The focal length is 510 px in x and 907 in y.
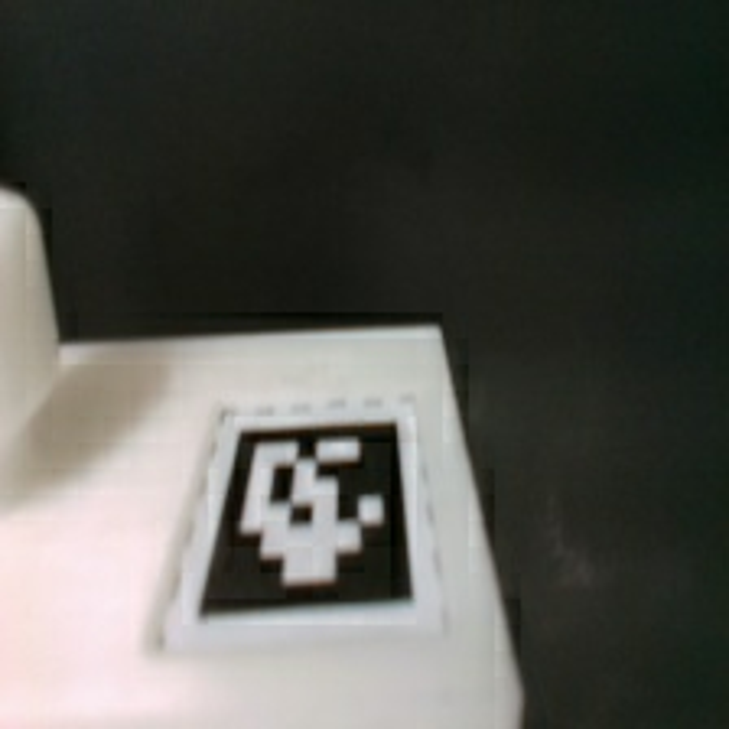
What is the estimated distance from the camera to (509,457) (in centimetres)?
14.5

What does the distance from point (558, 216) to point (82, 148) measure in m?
0.12

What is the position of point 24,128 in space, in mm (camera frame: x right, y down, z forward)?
(-83, -31, 124)

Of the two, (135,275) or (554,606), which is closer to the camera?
(135,275)

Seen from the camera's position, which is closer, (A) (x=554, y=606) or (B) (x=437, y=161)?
(B) (x=437, y=161)

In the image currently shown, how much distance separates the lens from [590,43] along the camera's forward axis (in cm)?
12.2

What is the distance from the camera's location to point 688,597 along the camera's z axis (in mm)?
157

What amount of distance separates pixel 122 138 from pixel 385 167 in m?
0.06

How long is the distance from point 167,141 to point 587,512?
127 millimetres

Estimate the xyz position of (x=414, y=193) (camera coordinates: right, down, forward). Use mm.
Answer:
(11, -23, 129)

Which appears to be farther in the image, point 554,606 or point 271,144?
point 554,606

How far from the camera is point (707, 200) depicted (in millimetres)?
131

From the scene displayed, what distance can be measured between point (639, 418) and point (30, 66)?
0.16m

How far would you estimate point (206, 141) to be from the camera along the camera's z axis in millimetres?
125

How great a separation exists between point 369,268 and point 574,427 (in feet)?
0.21

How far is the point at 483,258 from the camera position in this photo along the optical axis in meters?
0.13

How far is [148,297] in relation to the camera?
13.3cm

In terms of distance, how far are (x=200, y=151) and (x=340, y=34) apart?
1.48 inches

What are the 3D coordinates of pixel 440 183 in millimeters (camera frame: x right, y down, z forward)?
(18, -25, 129)

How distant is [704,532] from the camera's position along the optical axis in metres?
0.15

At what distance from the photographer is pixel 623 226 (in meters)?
0.13
